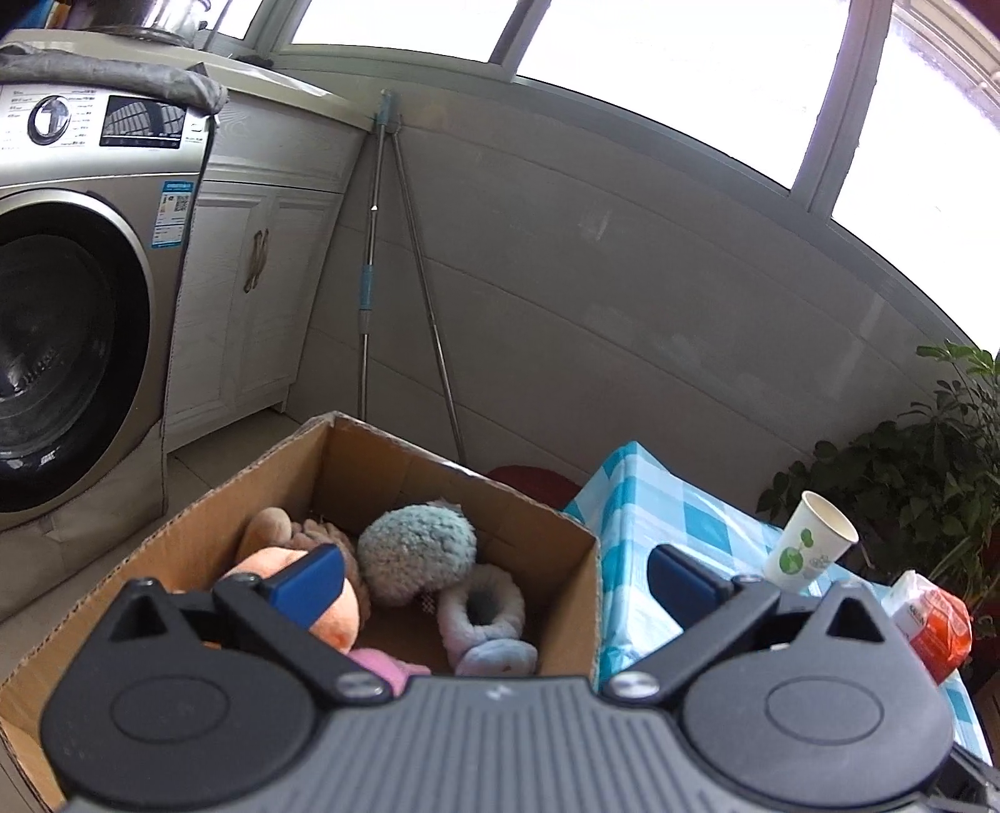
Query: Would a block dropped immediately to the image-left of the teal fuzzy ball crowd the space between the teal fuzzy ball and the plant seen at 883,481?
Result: No
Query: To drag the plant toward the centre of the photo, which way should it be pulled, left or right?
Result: Left
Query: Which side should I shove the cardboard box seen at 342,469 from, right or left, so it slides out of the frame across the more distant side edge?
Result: Left
